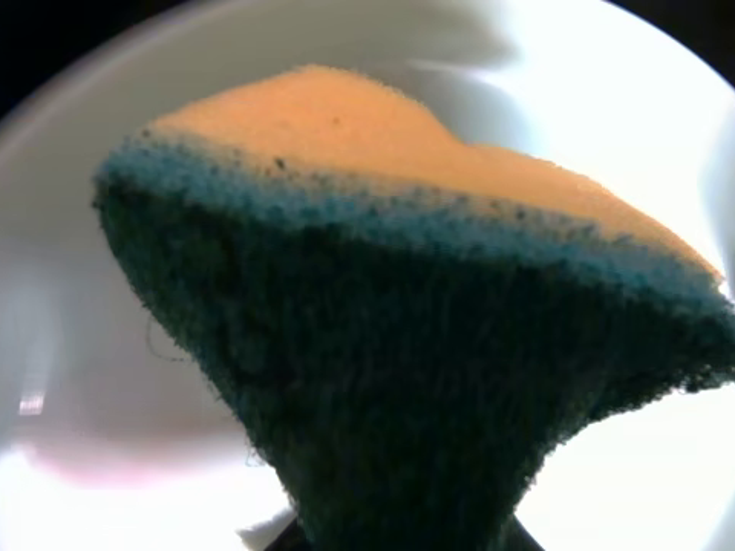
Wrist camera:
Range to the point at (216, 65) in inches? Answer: 3.5
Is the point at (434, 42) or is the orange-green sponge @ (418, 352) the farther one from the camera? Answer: point at (434, 42)
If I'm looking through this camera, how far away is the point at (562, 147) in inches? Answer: 4.3
